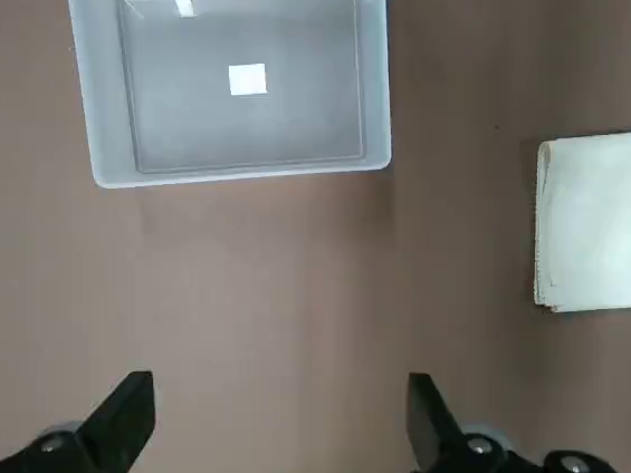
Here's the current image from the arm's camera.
- point (522, 303) camera distance (mm): 610
- camera range to point (259, 46) (mm): 544
- camera depth of point (314, 59) (mm): 550
